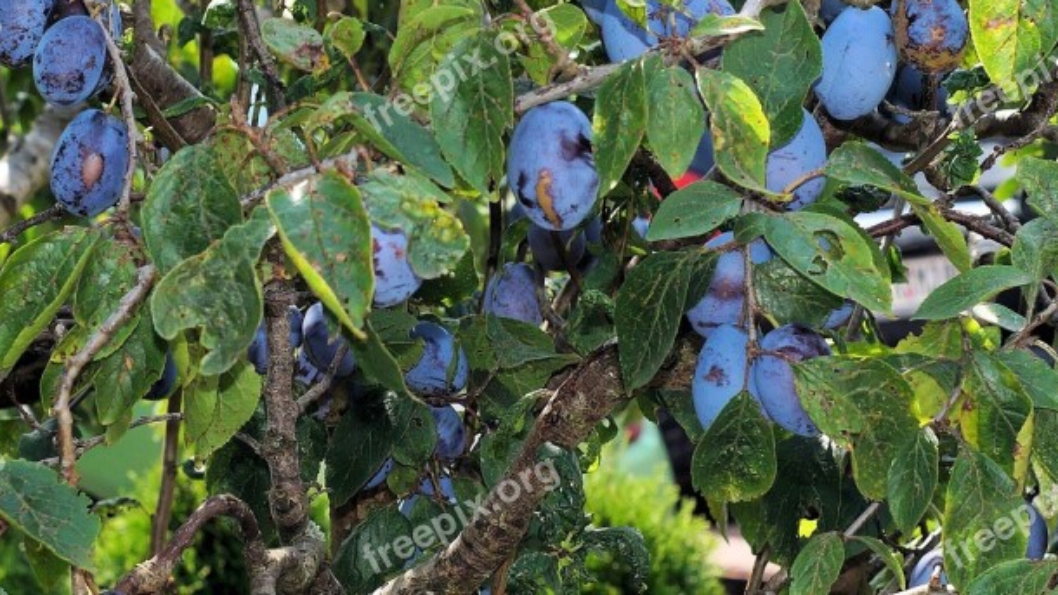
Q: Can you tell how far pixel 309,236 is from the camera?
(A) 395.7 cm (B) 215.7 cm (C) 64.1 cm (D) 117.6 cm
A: C
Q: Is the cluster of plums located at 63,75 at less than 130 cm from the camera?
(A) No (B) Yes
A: B
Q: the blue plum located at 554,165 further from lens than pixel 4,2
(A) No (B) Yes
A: A
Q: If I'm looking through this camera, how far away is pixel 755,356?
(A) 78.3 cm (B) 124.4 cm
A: A
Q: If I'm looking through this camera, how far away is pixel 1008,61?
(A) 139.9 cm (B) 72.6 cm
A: B
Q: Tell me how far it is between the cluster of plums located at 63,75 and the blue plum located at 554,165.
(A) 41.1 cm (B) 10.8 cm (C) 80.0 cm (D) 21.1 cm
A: D
